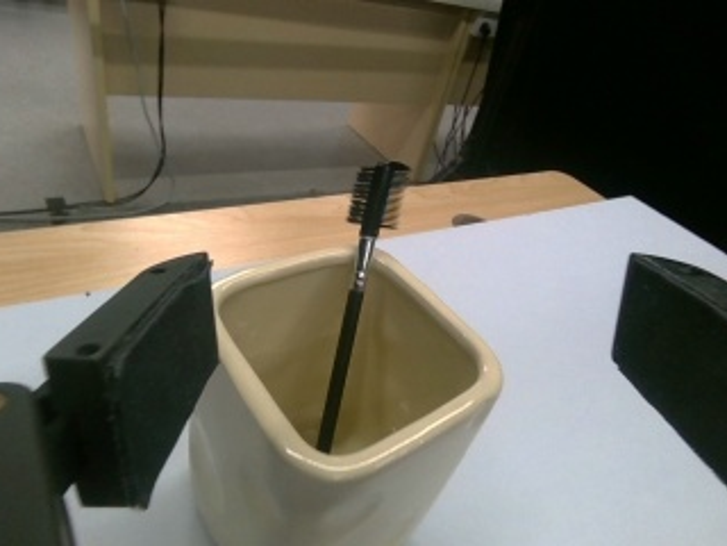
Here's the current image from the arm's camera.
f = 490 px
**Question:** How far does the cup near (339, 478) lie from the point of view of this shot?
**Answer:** ~118 mm.

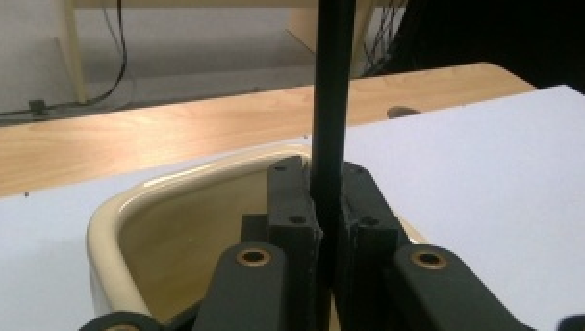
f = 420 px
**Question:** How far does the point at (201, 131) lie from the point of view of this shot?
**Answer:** ~354 mm.

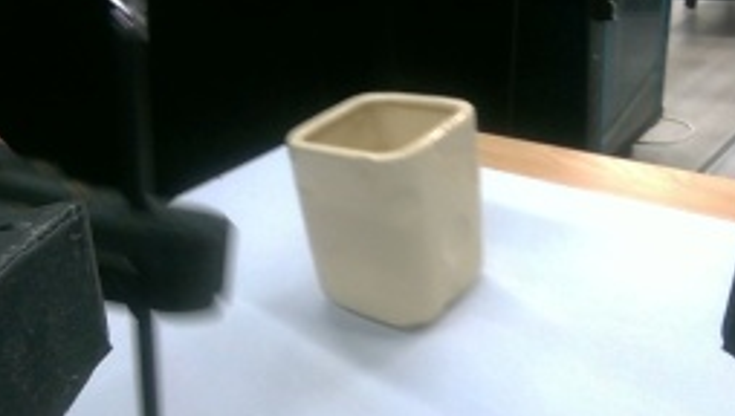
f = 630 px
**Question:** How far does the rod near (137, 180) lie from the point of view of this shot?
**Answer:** ~164 mm.

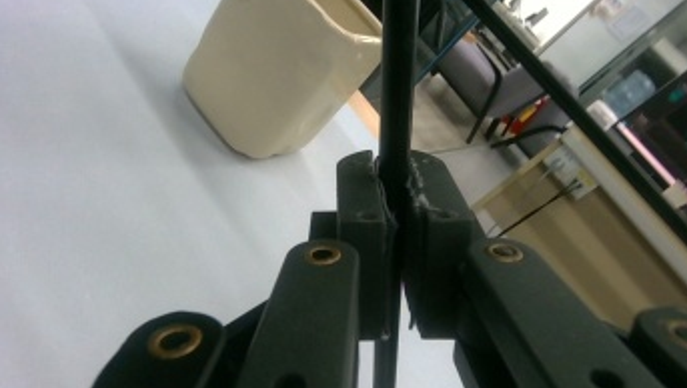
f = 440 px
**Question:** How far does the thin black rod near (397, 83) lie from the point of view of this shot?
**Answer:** ~90 mm.

